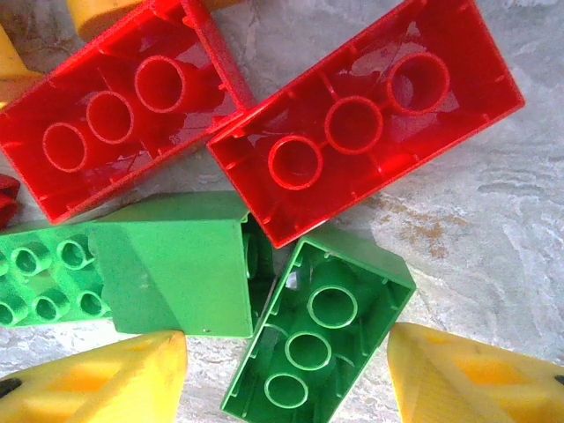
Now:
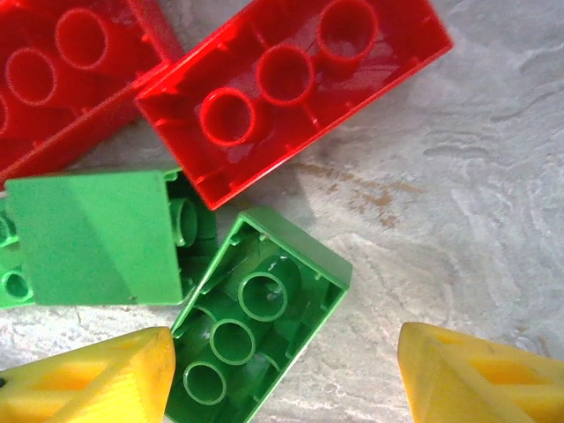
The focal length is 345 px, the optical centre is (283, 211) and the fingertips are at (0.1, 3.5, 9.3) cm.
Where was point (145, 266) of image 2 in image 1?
[218, 303]
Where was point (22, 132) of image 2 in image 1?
[97, 164]
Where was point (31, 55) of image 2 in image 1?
[111, 98]
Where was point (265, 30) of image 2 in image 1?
[335, 81]
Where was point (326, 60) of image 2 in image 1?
[394, 111]
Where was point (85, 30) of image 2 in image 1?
[163, 76]
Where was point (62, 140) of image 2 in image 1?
[136, 177]
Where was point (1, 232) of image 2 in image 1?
[78, 254]
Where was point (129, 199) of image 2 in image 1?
[205, 243]
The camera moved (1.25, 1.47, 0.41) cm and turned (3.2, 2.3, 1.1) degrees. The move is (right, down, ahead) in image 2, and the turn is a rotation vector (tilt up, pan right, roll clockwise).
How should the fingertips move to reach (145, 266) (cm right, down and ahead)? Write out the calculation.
In image 1: (218, 303)
Lens distortion: small
Without the rotation = (218, 303) rotated by (-3.2, -2.3, -1.1) degrees = (204, 326)
Shift in y = 326 - 266 = 60 px
Pixels from centre = 326 - 211 = 115 px
Depth = (focal length * move down - pixels from centre * move ahead) / shift = (345 * 1.47 - 115 * 0.41) / 60 = (507.15 - 47.15) / 60 = 460 / 60 = 7.7 cm
Right of the camera = (x - centre x) * depth / focal length = (145 - 283) * 7.7 / 345 = -3.1 cm
Down from the camera = (y - centre y) * depth / focal length = (266 - 211) * 7.7 / 345 = 1.2 cm
From the fingertips = (right, down, depth) - fingertips = (-3.1, 1.2, 7.7) - (0.1, 3.5, 9.3) = (-3.2, -2.3, -1.6) cm
If I closed now, would that point be between the fingertips? no
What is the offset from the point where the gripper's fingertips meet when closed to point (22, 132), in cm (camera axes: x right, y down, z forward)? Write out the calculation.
In image 1: (97, 164)
Lens distortion: small
Without the rotation = (97, 164) rotated by (-3.2, -2.3, -1.1) degrees = (79, 186)
Shift in x = 79 - 22 = 57 px
Pixels from centre = 79 - 283 = -204 px
Depth = (focal length * move right - pixels from centre * move ahead) / shift = (345 * 1.25 - (-204) * 0.41) / 57 = (431.25 - (-83.64)) / 57 = 514.89 / 57 = 9.0 cm
Right of the camera = (x - centre x) * depth / focal length = (22 - 283) * 9.0 / 345 = -6.8 cm
Down from the camera = (y - centre y) * depth / focal length = (132 - 211) * 9.0 / 345 = -2.1 cm
From the fingertips = (right, down, depth) - fingertips = (-6.8, -2.1, 9.0) - (0.1, 3.5, 9.3) = (-6.9, -5.6, -0.3) cm
If I closed now, would that point be between the fingertips? no
